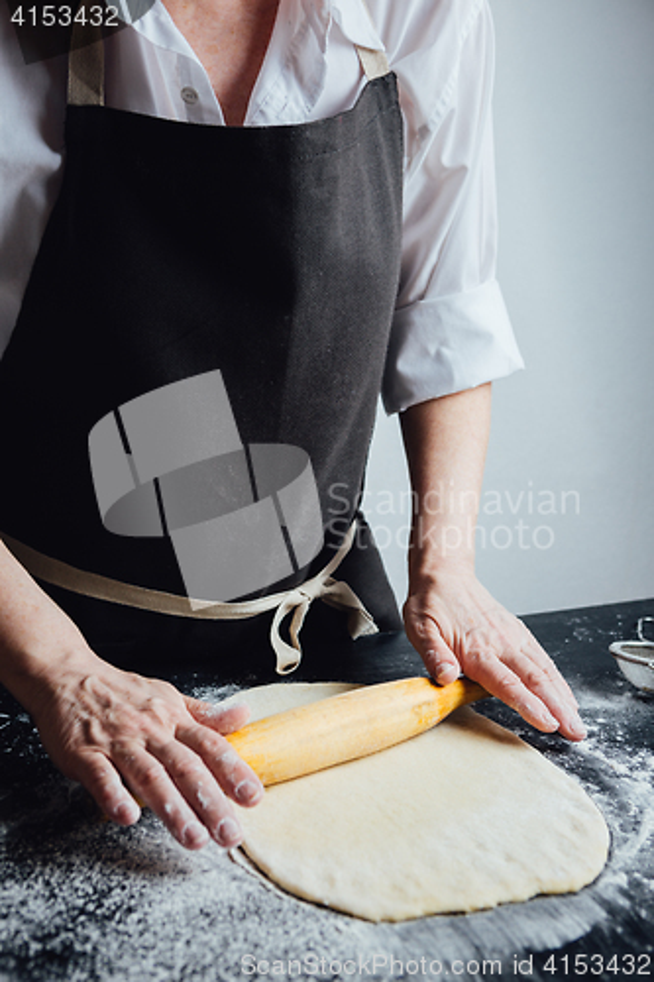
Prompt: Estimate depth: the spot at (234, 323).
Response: About 0.926 m.

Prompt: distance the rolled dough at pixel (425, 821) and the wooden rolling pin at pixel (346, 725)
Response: About 0.098 m, straight-line.

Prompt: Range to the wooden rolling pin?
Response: That's 0.857 m.

